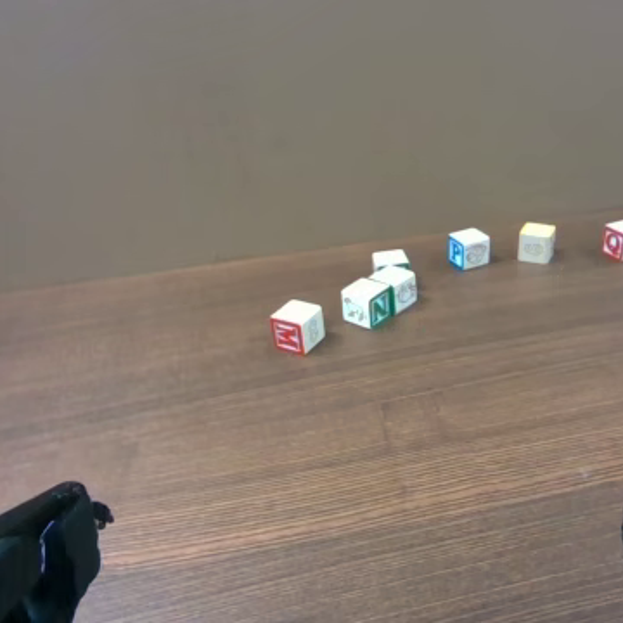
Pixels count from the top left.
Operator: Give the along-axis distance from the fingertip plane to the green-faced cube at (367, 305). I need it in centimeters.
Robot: 34.4
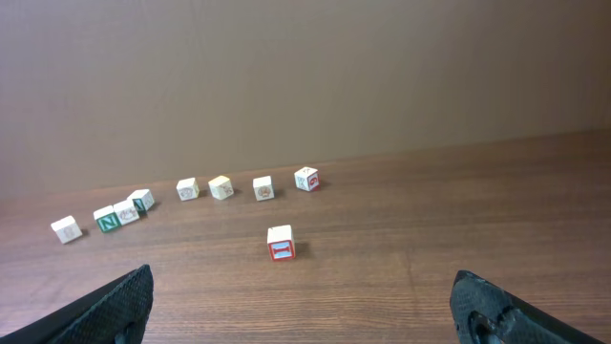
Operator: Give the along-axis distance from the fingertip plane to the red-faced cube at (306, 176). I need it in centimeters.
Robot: 39.6
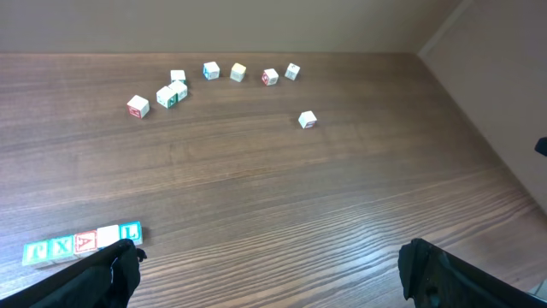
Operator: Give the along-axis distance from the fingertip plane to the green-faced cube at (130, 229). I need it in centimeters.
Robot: 27.2
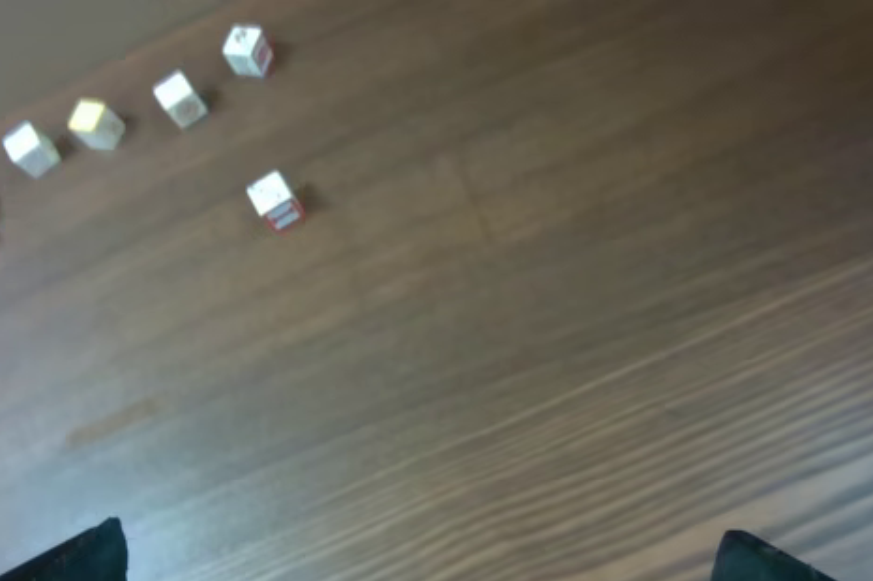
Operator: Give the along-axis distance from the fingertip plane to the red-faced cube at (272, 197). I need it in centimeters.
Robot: 40.4
